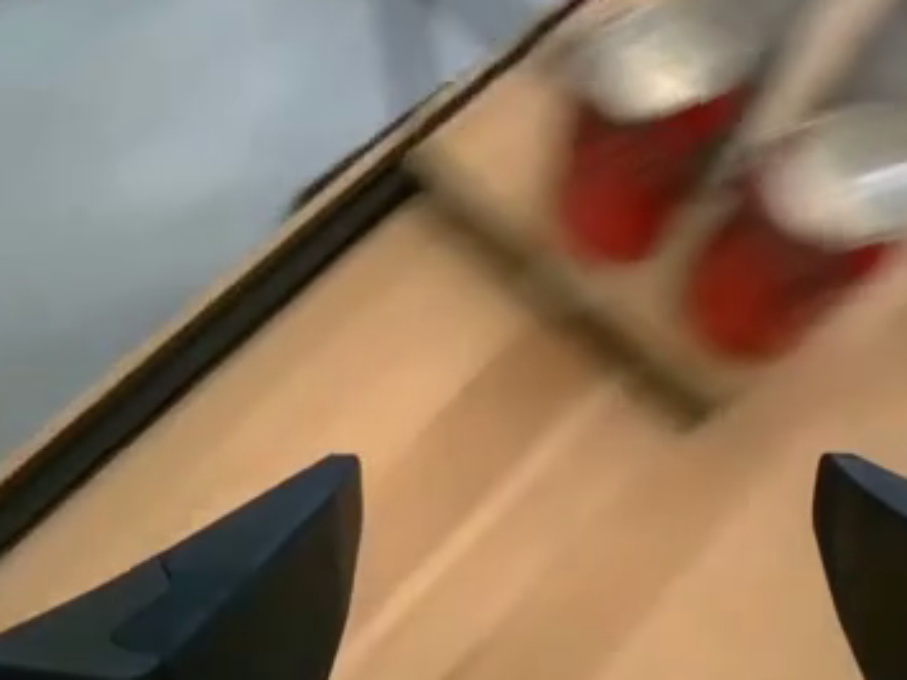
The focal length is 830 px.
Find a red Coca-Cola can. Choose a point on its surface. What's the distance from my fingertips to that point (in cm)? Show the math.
Where the fingertips would meet: at (580, 489), depth ≈ 11.0 cm
Red Coca-Cola can: at (834, 187), depth ≈ 28.2 cm
Forward = object depth - fingertip depth = 28.2 - 11.0 = 17.2 cm
Right of the fingertips ≈ 10.3 cm
Down from the fingertips ≈ -7.3 cm
Distance = sqrt(forward^2 + right^2 + down^2) = sqrt(17.2^2 + 10.3^2 + (-7.3)^2) = 21.3 cm
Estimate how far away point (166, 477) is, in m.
0.397
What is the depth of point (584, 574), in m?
0.394
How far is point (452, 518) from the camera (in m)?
0.399
